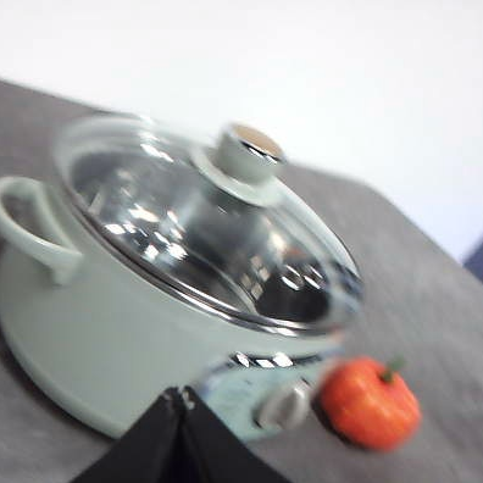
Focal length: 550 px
If the orange pumpkin and the knob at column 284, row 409 were both measured, the longer would be the orange pumpkin.
Left/right direction to push the knob to the orange pumpkin: right.
Which way the pot at column 135, row 307 moves to reach the orange pumpkin, left or right in the image: right.
The pot at column 135, row 307 is the target; the vertical direction the orange pumpkin needs to travel in the image is up.
The way the knob must go, vertically in the frame, to land at the pot at column 135, row 307 is up.
Along the camera's depth axis, the pot at column 135, row 307 relative to the orange pumpkin is closer.
